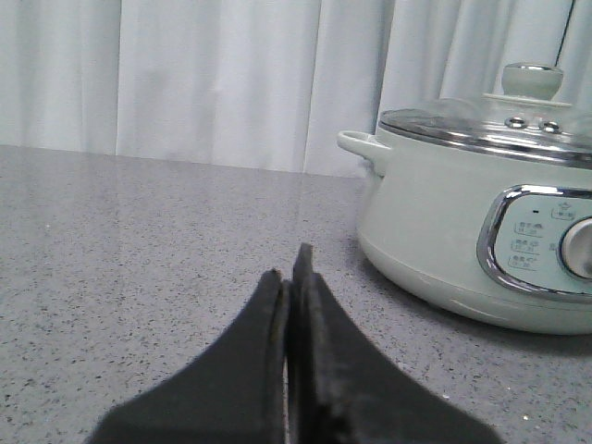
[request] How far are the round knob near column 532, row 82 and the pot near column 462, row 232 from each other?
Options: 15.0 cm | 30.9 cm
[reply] 15.0 cm
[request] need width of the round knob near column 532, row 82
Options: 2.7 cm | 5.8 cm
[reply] 2.7 cm
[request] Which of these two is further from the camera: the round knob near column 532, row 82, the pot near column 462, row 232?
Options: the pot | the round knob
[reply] the round knob
